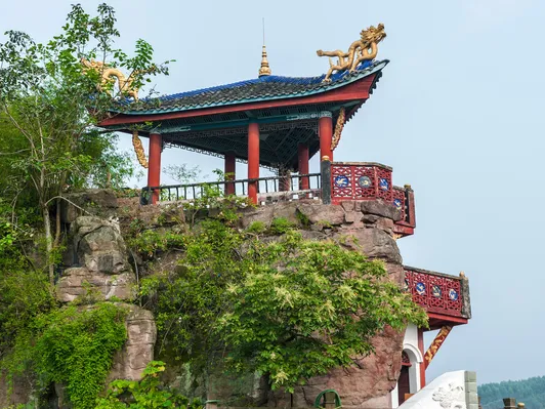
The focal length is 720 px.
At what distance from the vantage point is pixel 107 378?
44.3 ft

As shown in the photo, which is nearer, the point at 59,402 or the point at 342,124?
the point at 59,402

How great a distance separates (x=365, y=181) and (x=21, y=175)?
775 cm

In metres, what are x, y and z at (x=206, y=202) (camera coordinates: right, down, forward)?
(-1.54, -0.05, 16.88)

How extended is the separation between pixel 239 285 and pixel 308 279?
58.5 inches

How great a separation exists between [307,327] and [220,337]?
101 inches

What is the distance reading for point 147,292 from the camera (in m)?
14.7

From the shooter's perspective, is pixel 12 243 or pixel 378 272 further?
pixel 12 243

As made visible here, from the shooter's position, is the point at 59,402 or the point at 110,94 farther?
the point at 110,94

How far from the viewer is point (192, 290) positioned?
47.9 feet

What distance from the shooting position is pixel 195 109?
18.4 meters

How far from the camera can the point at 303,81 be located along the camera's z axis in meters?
19.1

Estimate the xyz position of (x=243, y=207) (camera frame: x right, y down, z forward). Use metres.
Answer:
(-0.68, 0.07, 16.90)

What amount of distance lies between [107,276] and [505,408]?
804cm

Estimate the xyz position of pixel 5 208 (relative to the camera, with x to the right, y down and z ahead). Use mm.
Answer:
(-5809, 89, 15771)

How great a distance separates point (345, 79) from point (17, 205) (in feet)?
27.1

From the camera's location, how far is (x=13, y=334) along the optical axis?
1500 centimetres

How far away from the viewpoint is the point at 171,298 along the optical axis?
14879 mm

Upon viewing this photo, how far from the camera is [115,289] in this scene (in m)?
14.7

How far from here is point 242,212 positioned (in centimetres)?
1682

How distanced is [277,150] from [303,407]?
1032 cm
